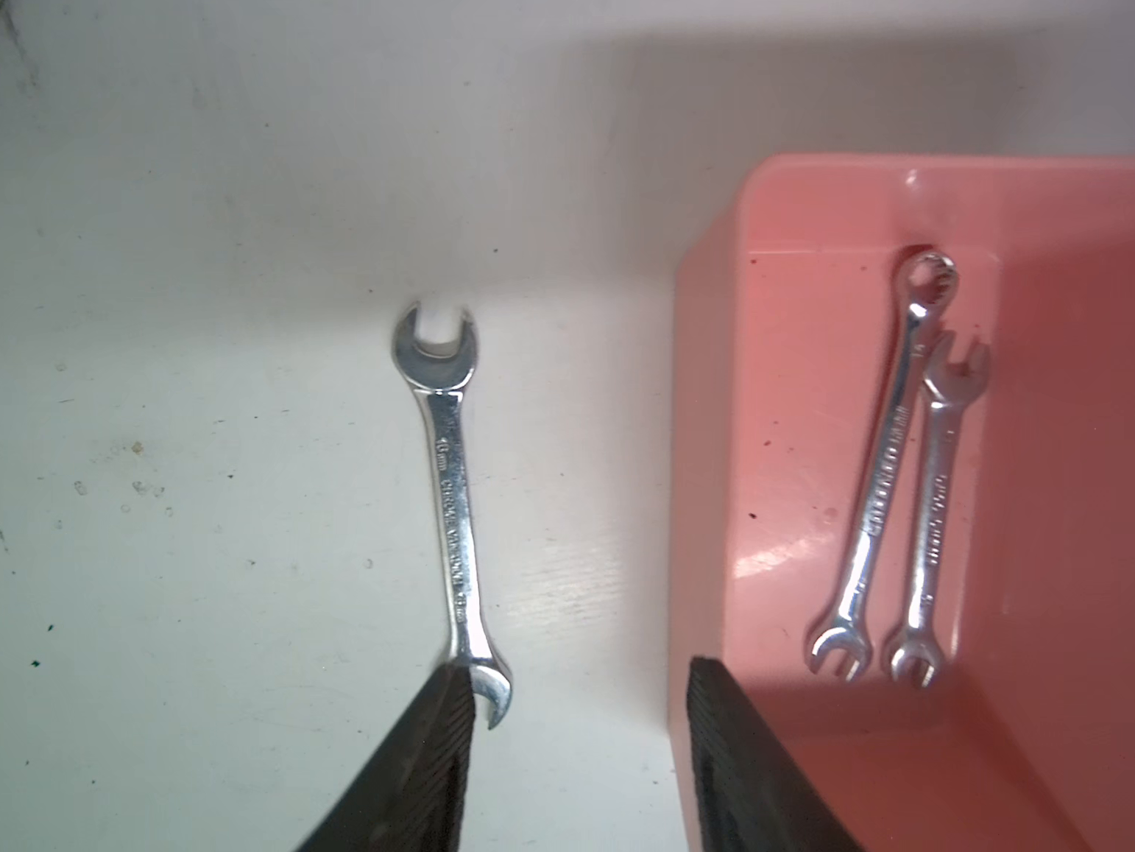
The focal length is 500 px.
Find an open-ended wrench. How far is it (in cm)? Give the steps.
Position in the image: (937, 520)
Edges: (912, 671), (957, 363)
Size in pixels = sqrt((957 - 912)**2 + (671 - 363)**2) = 311 px
True size ~ 13.5 cm
Distance = focal length * true size / size in pixels = 500 * 13.5 / 311 = 21.7 cm
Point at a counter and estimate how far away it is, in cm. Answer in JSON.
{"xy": [154, 428], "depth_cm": 19.4}
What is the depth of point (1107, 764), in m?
0.176
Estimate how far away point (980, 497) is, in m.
0.220
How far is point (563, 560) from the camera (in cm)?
21.5
